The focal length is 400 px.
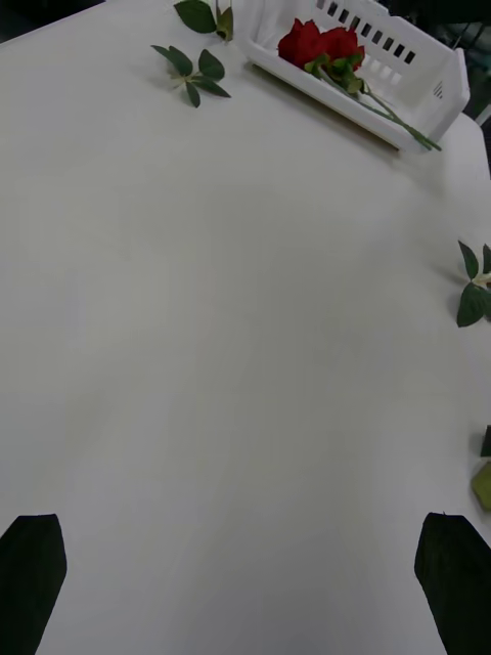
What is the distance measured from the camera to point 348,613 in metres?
0.27

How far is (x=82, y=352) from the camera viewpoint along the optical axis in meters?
0.30

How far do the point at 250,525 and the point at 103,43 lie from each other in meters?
0.62

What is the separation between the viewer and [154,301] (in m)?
0.35

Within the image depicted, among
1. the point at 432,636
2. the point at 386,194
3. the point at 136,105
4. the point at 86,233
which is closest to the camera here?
the point at 432,636

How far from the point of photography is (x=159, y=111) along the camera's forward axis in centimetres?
50.3

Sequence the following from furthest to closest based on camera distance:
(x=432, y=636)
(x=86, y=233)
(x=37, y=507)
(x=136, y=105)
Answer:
(x=136, y=105) → (x=86, y=233) → (x=432, y=636) → (x=37, y=507)

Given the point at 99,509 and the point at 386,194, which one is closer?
the point at 99,509

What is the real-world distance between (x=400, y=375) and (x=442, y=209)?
14.66 inches

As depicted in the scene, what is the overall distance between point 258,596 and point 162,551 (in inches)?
2.71

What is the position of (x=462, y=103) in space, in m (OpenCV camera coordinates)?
(0.341, -0.349, 0.618)

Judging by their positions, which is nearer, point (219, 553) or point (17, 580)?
point (17, 580)

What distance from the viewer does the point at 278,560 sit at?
271mm

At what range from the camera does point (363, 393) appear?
0.38 metres

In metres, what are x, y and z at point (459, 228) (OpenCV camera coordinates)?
(0.342, -0.157, 0.630)

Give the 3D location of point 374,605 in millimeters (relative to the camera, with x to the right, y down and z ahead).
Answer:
(92, 195, 278)

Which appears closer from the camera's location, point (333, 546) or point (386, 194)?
point (333, 546)

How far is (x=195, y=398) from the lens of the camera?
0.31 m

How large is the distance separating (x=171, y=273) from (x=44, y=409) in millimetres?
161

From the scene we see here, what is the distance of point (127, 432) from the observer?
0.28 metres

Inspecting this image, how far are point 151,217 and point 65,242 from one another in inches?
3.52

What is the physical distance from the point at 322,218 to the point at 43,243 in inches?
12.75

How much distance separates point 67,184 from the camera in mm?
382
